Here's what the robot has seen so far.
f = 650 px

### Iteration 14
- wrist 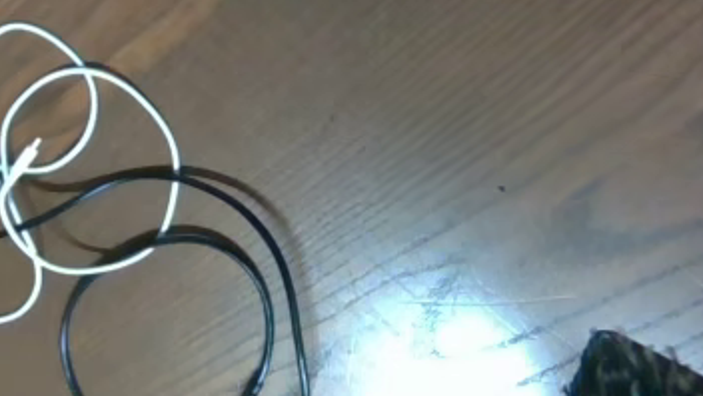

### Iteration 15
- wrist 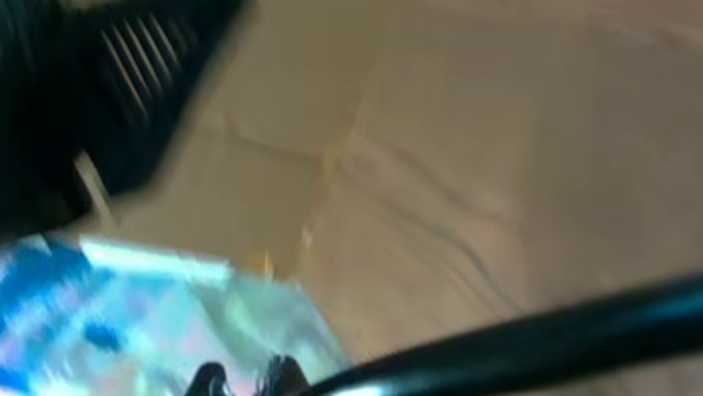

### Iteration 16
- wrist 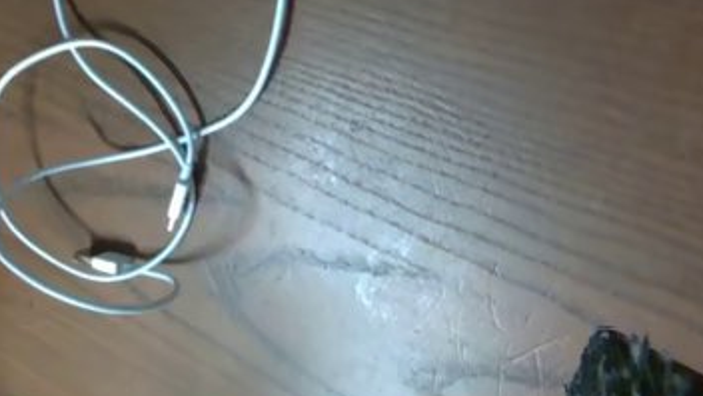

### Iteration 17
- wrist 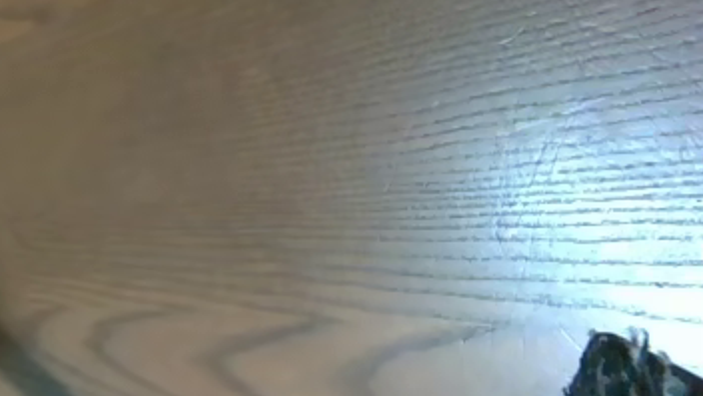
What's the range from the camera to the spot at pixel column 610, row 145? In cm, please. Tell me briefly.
Approximately 23.0 centimetres.
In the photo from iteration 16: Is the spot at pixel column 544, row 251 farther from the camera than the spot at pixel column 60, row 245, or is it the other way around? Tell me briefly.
The spot at pixel column 60, row 245.
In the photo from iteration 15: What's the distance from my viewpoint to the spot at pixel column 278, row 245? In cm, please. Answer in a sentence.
I'd estimate 101.3 centimetres.
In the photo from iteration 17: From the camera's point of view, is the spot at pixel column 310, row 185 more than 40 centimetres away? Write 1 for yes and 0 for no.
0
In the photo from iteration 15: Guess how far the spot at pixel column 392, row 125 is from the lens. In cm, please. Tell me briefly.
Somewhere near 86.4 centimetres.
